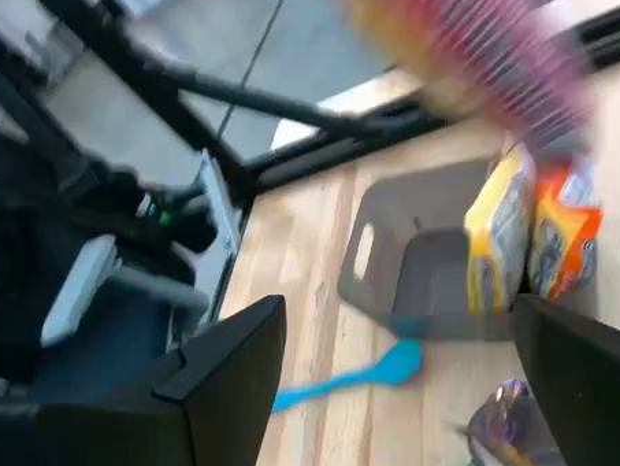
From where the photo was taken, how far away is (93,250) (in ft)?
3.457

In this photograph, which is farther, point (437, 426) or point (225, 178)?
point (225, 178)

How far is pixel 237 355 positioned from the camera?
0.076 meters

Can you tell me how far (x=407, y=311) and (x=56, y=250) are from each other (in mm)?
1003

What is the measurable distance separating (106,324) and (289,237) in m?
0.935

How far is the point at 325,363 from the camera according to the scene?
433 mm

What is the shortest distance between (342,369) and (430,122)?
1.038 feet

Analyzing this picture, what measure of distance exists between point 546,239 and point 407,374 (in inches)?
6.77

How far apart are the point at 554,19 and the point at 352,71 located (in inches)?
83.17

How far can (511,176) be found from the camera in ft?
0.881

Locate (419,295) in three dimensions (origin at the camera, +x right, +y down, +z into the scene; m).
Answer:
(0.105, 0.060, 0.416)

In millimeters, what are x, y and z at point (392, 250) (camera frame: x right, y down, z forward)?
(85, 18, 447)

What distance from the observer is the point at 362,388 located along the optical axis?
0.392 m

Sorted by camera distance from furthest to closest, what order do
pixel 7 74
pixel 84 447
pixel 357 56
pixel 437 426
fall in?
1. pixel 357 56
2. pixel 7 74
3. pixel 437 426
4. pixel 84 447

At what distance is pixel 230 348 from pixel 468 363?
319 mm

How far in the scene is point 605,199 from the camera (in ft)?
1.181

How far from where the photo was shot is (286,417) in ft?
1.379

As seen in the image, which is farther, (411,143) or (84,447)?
(411,143)

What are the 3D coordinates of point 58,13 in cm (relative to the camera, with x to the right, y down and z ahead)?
(-27.2, -23.9, 51.1)

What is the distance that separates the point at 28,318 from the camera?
1248 millimetres

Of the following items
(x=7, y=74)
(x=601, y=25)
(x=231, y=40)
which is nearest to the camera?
(x=601, y=25)

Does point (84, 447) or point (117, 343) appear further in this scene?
point (117, 343)

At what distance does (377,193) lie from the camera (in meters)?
0.426
